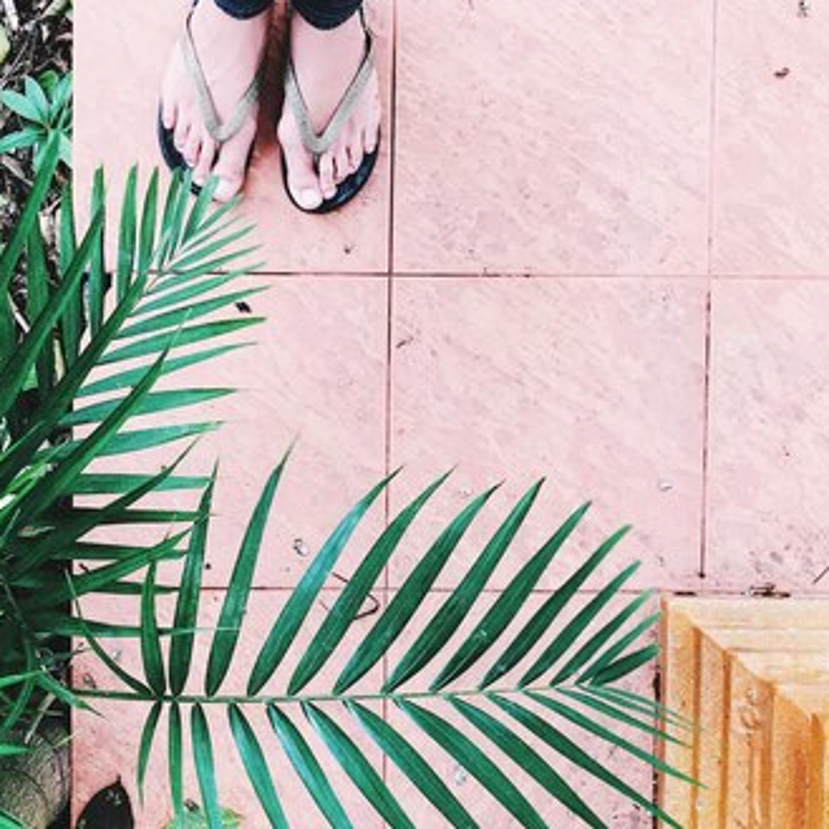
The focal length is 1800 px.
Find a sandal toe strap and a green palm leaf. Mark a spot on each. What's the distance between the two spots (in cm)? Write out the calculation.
Sandal toe strap: pixel (341, 109), depth ≈ 182.4 cm
Green palm leaf: pixel (432, 684), depth ≈ 149.8 cm
Gap across the image ≈ 54.4 cm
Depth gap = 182.4 − 149.8 = 32.6 cm
Total distance = √(gap across the image² + depth gap²) = √(54.4² + 32.6²) = 63.4 cm
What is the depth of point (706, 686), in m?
1.859
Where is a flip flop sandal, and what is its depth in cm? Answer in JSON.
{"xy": [207, 104], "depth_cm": 183.2}
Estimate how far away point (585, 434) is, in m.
1.904
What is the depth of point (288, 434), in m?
1.894
